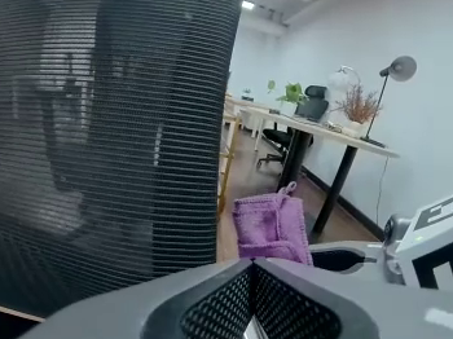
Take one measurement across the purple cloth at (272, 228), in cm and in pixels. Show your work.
Real size ≈ 6.3 cm
Endpoints: (237, 234), (304, 223)
Size in pixels = √((304 - 237)² + (234 - 223)²) = 68 px
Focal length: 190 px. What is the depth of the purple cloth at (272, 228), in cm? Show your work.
Depth = focal length × real size / size in pixels = 190 × 6.3 / 68 = 17.6 cm
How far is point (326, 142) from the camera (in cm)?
227.2
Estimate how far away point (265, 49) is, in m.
4.222
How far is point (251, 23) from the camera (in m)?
3.569
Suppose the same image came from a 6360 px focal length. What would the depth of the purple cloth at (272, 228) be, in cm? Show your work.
Depth = focal length × real size / size in pixels = 6360 × 6.3 / 68 = 589.2 cm
